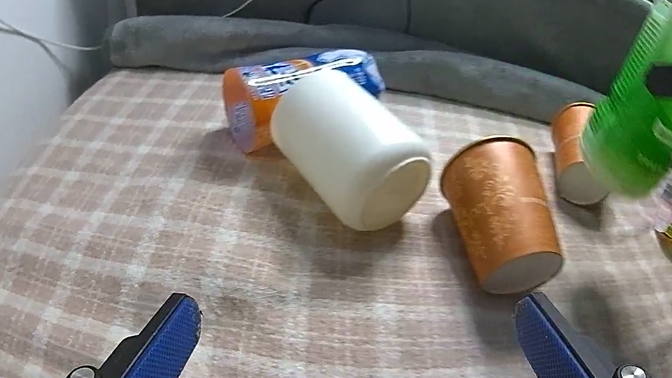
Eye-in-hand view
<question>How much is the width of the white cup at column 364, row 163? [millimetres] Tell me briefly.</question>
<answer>Just about 66 mm.</answer>
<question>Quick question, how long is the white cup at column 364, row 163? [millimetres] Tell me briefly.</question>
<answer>Somewhere around 111 mm.</answer>
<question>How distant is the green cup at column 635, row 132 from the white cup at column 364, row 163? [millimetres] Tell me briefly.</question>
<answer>Around 159 mm.</answer>
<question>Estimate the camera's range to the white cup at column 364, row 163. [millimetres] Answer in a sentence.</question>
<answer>The depth is 204 mm.</answer>
